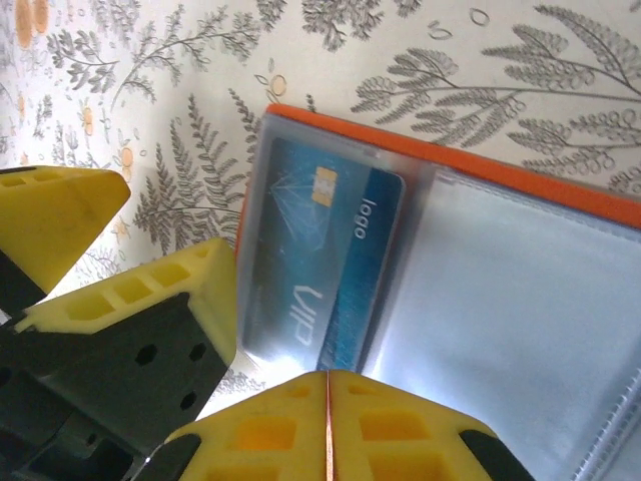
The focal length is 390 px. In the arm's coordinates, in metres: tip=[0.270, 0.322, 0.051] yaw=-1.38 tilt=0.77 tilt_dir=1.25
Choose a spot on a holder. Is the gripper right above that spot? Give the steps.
Holder: pixel (520, 290)
Going straight down, the gripper lands at: (396, 350)
Gap right in the image ≈ 0.034 m
Gap up in the image ≈ 0.022 m
Image right, in the arm's axes = (cos(yaw), sin(yaw)) = (cos(-1.38), sin(-1.38)) = (0.190, -0.982)
Image up, in the arm's axes = (-sin(yaw), cos(yaw)) = (0.982, 0.190)
Move = gap right × image right + gap up × image up = 0.034 × (0.190, -0.982) + 0.022 × (0.982, 0.190) = (0.028, -0.029) m
Goal = tip + move = (0.270, 0.322) + (0.028, -0.029) = (0.298, 0.293) m
Length of the move = √(0.028² + (-0.029)²) = 0.040 m
Lined up (within 0.02 m)? 0.040 ≥ 0.02, so no
